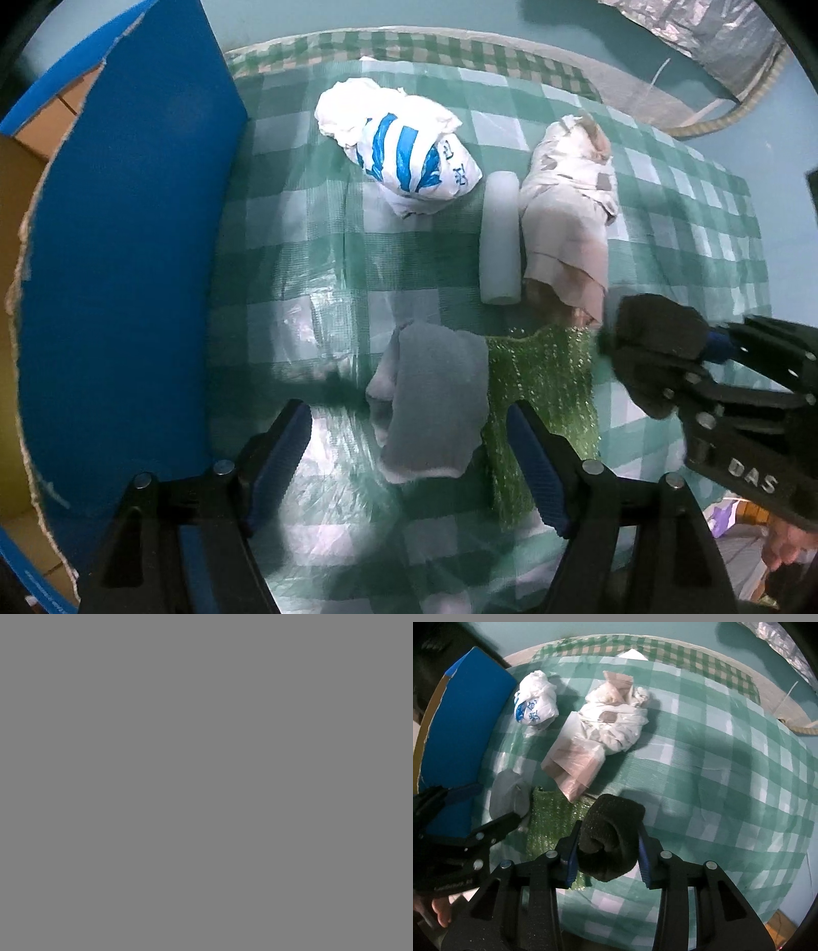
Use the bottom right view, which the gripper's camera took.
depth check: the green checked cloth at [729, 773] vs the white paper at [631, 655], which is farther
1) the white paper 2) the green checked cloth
1
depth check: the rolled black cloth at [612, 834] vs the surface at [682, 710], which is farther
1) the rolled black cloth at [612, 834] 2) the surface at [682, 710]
2
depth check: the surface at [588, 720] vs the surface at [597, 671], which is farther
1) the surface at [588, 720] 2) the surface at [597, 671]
2
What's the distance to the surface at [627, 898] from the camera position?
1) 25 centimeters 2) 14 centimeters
2
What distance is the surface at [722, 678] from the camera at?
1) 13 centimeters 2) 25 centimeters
1
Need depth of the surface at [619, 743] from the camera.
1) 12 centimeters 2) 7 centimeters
1
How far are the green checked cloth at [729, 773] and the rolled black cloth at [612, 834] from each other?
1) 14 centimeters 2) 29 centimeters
1
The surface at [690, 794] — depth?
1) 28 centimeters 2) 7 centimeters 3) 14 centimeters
3
